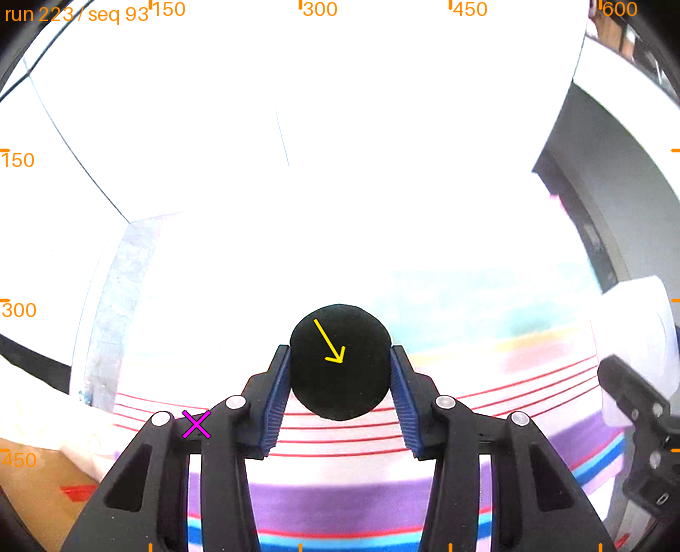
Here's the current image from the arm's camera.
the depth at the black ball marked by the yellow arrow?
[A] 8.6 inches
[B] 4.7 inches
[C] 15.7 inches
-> [B]
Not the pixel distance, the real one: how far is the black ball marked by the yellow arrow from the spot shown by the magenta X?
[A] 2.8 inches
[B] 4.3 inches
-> [A]
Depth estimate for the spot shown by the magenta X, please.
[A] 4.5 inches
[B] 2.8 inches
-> [B]
